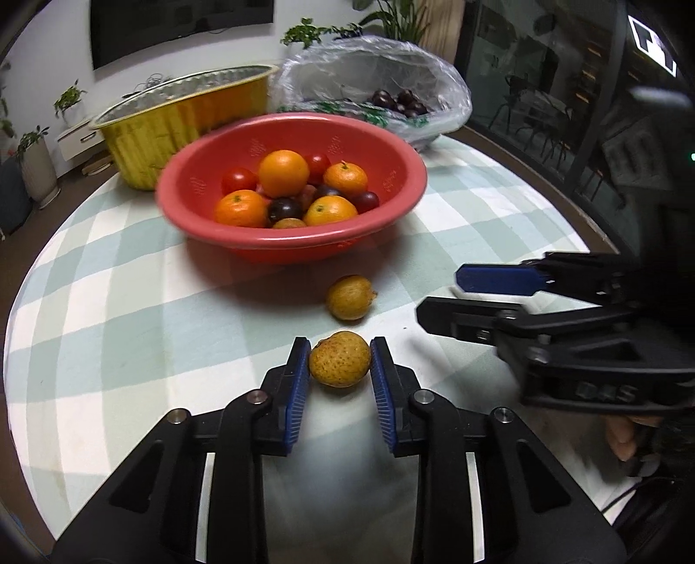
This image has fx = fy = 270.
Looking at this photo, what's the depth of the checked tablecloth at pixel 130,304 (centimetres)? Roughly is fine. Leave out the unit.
15

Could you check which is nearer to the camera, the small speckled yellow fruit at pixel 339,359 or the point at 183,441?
point at 183,441

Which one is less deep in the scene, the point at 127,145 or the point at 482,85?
point at 127,145

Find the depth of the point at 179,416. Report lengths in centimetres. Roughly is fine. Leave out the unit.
6

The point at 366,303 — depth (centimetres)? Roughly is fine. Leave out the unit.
15

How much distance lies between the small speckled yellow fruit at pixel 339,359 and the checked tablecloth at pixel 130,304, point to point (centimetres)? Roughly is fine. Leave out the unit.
16

